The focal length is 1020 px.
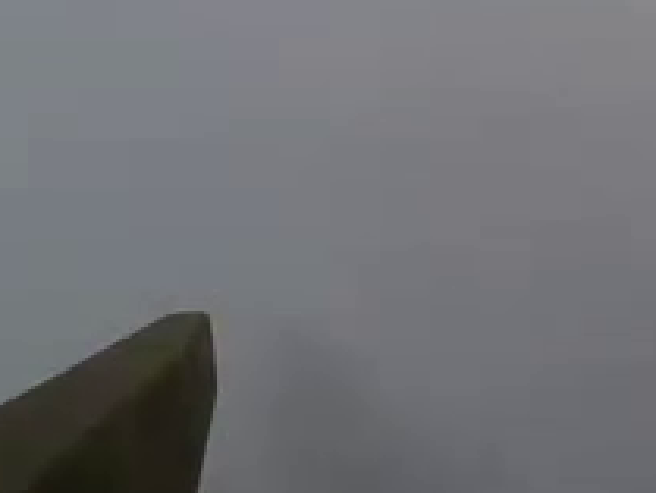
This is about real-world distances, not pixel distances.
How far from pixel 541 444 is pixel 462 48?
47 millimetres

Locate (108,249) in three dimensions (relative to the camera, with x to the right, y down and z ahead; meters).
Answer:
(-0.026, 0.000, 0.131)

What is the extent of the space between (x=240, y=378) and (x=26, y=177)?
39mm

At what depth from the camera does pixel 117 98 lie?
0.135 m

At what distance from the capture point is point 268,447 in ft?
0.397

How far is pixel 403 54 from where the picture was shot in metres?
0.124

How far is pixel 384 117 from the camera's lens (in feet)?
0.406

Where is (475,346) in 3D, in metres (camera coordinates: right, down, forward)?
(0.017, 0.011, 0.115)

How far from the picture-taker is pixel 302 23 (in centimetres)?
12.9

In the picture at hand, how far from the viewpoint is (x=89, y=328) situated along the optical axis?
132mm

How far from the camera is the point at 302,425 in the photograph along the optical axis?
12.0 centimetres

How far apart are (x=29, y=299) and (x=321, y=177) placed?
0.040 m

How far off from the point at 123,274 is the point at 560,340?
0.054m

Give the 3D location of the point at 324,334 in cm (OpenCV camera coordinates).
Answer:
(0.0, 1.0, 12.1)

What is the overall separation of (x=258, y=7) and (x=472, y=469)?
63 mm

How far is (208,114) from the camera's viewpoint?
131 millimetres

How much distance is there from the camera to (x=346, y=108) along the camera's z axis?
4.94 inches

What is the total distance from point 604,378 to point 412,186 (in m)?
0.032
